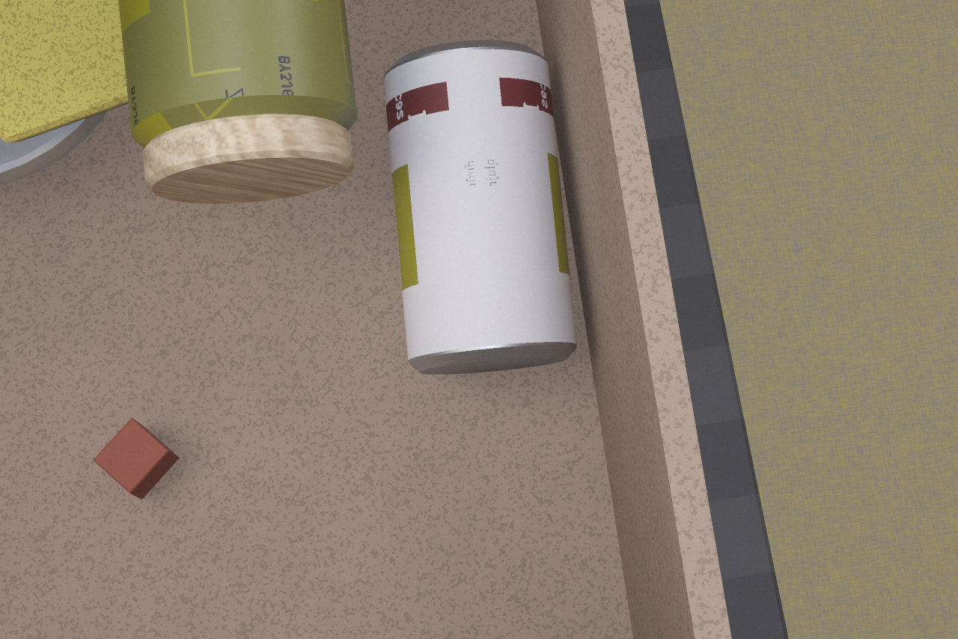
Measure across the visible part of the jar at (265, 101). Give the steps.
Physical size ≈ 7.8 cm
Opposite edges: (128, 101), (355, 101)
Size in pixels = 355 − 128 = 227 px
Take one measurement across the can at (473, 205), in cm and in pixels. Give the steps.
Physical size ≈ 6.4 cm
Opposite edges: (395, 214), (561, 197)
Size in pixels = √((561 − 395)² + (214 − 197)²) = 167 px
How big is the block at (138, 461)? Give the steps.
Physical size ≈ 2.4 cm
Opposite edges: (113, 438), (159, 479)
Size in pixels = √((159 − 113)² + (479 − 438)²) = 62 px
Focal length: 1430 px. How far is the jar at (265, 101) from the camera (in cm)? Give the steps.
Depth = focal length × physical size ÷ size in pixels = 1430 × 7.8 ÷ 227 = 49.1 cm
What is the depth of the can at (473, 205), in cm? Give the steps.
Depth = focal length × physical size ÷ size in pixels = 1430 × 6.4 ÷ 167 = 54.8 cm
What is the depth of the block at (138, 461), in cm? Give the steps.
Depth = focal length × physical size ÷ size in pixels = 1430 × 2.4 ÷ 62 = 55.4 cm
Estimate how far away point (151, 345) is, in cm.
59.6
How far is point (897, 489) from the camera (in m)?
1.464
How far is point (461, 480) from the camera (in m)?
0.581
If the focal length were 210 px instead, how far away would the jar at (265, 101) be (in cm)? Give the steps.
Depth = focal length × physical size ÷ size in pixels = 210 × 7.8 ÷ 227 = 7.2 cm
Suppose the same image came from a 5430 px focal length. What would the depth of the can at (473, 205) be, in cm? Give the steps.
Depth = focal length × physical size ÷ size in pixels = 5430 × 6.4 ÷ 167 = 208.1 cm
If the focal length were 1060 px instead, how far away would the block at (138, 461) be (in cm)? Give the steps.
Depth = focal length × physical size ÷ size in pixels = 1060 × 2.4 ÷ 62 = 41.0 cm
